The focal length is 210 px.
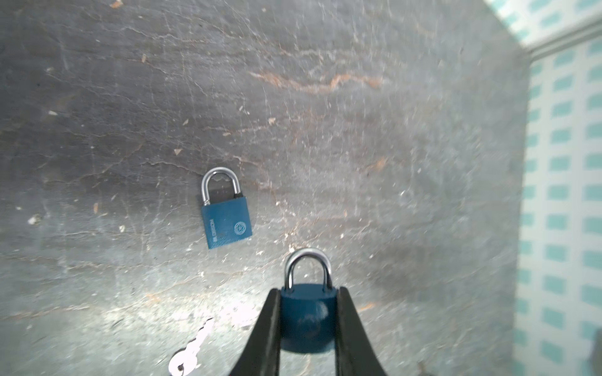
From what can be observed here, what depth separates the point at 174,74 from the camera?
178mm

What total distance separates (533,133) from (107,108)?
79.2 cm

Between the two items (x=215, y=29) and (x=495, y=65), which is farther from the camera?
(x=495, y=65)

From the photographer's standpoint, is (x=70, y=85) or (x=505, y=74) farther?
(x=505, y=74)

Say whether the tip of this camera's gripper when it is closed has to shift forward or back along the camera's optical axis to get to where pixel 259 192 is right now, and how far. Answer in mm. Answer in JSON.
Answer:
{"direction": "forward", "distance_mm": 113}

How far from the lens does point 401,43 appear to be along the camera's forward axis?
0.304 meters

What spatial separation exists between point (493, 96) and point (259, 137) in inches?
19.20

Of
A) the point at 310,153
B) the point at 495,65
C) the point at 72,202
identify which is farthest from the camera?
the point at 495,65

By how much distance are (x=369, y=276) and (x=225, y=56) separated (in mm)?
279

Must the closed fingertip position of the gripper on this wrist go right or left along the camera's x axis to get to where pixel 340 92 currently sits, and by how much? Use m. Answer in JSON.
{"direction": "right", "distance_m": 0.043}

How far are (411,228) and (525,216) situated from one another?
412 millimetres

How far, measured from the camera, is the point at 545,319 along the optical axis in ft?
1.411

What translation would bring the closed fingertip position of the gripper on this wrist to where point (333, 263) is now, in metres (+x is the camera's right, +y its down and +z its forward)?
(0.033, 0.037, 0.148)

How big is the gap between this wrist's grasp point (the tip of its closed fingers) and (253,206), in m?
0.124

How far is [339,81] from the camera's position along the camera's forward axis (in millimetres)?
253

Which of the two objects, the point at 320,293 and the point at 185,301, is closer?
the point at 320,293

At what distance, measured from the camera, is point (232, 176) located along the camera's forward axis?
187mm

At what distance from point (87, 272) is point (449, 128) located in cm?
46.9

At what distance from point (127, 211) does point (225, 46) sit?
157mm

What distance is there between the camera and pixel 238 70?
201 mm

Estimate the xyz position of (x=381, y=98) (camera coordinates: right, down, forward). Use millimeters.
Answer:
(103, -105, 283)

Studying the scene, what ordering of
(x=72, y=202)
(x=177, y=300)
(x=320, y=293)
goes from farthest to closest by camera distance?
(x=177, y=300) → (x=72, y=202) → (x=320, y=293)

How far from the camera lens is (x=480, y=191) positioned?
38.7cm

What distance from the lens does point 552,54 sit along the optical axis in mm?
506

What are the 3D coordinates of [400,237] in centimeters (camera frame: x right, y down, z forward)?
(13.3, 7.2, 29.1)

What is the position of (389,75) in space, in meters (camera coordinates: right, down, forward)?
(0.117, -0.137, 0.291)

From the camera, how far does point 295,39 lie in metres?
0.229
